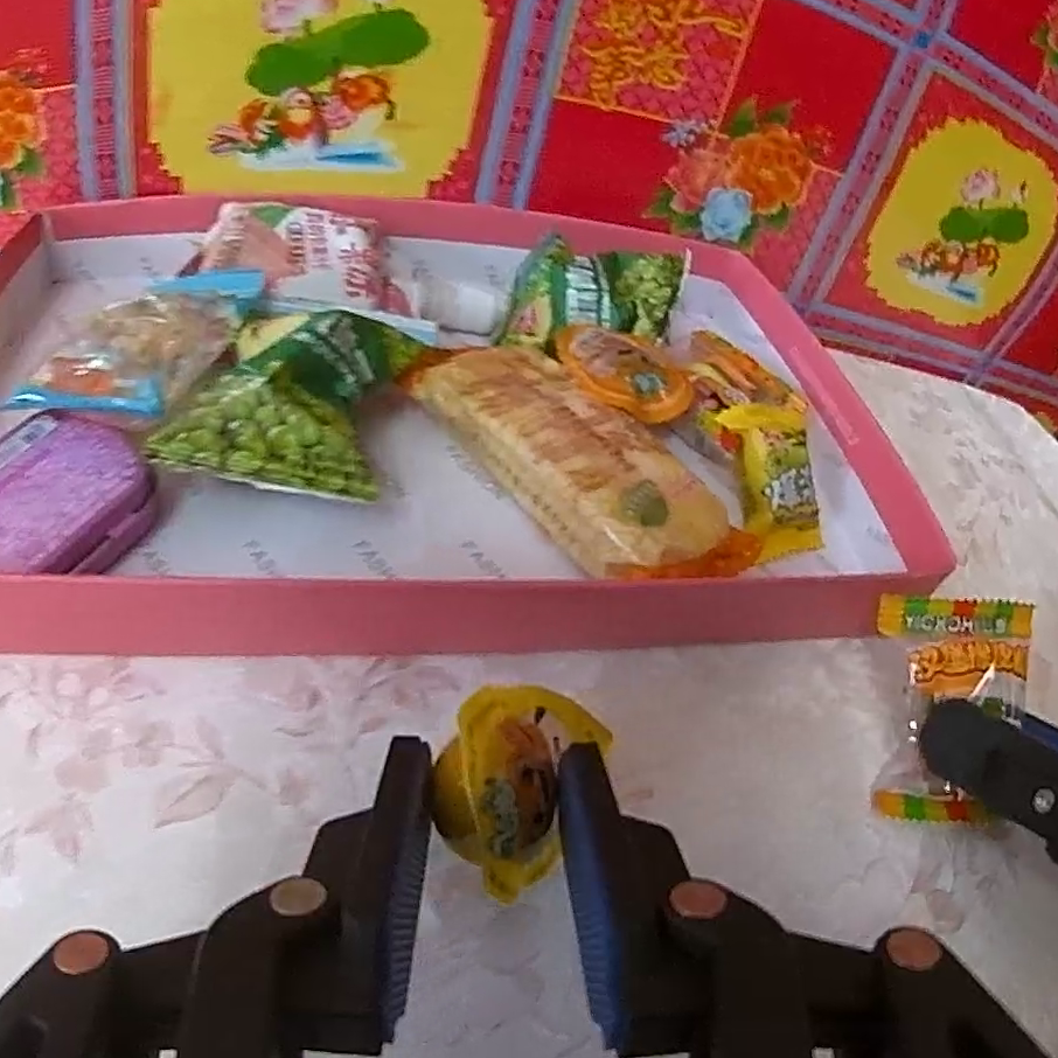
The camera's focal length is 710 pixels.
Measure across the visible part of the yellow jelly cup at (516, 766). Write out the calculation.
Physical size: about 3.3 cm
Opposite edges: (473, 863), (551, 690)
Size in pixels = sqrt((551 - 473)^2 + (863 - 690)^2) = 190 px
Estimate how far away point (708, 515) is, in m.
0.172
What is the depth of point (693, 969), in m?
0.070
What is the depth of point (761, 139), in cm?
22.6
